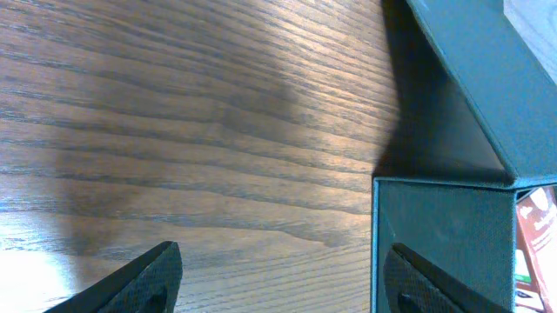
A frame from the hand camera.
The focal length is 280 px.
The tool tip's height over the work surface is 2 in.
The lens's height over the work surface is 5 in.
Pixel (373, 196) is 0 in above the work surface.
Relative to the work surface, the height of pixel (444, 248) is 2 in.
